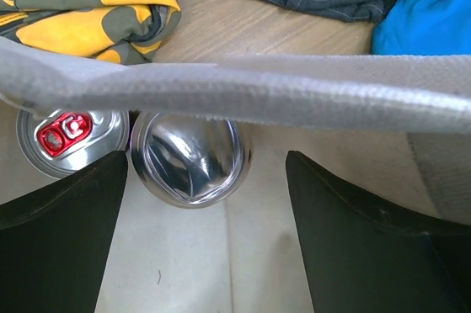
- Along the tool's pointing axis, how far past the tip is the silver can near 61,143? (in cm)
= 0.7
- fingertips to the blue cloth near 439,23 under 50 centimetres? Write 1 for yes and 0 for no.
= 1
- The silver can near 61,143: left or right of the hand?
= left
